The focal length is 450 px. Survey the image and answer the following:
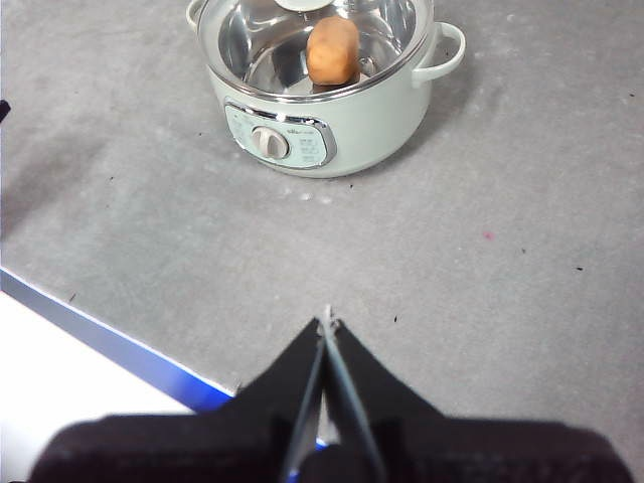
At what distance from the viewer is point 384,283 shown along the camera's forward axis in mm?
460

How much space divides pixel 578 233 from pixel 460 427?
46.6cm

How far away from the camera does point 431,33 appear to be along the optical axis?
441mm

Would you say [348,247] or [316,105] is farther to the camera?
[348,247]

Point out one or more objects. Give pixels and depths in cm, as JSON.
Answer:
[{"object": "smooth orange-brown potato", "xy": [334, 50], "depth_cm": 48.7}]

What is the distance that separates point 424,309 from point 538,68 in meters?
0.350

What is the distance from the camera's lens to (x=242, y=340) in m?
0.448

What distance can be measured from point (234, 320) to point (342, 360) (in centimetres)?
37.5

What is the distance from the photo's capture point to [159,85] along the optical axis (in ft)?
2.074

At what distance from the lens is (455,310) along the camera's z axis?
43.7 centimetres

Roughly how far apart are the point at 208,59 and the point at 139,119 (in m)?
0.195

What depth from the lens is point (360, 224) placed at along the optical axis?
1.621 feet

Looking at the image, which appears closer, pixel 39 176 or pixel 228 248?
pixel 228 248

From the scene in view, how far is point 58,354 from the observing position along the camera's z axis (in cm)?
46.5

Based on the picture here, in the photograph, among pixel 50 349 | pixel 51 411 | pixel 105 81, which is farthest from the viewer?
pixel 105 81

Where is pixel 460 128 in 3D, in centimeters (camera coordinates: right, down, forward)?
(15.4, -13.3, 53.9)

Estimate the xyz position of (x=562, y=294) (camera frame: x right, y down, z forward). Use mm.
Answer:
(221, 52, 433)

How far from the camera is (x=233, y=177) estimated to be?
544 millimetres
